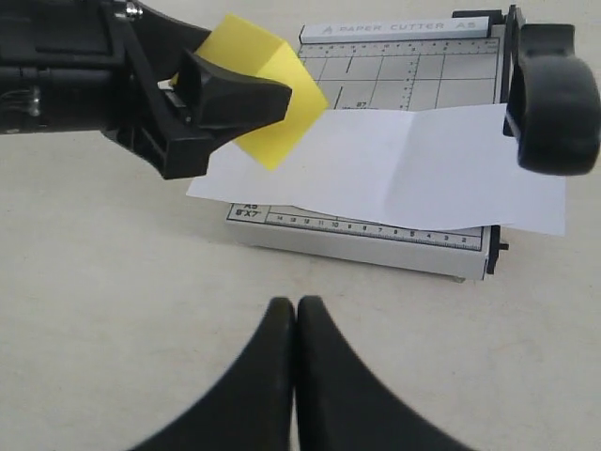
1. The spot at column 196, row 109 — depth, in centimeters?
The depth is 21.5 cm.
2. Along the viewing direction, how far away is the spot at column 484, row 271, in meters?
0.284 m, roughly.
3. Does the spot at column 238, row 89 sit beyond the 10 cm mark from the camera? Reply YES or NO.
YES
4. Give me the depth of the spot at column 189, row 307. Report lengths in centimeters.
It's 34.1 cm away.
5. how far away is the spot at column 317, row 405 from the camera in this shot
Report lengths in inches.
It's about 2.8 in away.
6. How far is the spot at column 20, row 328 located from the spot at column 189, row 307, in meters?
0.143 m or so.
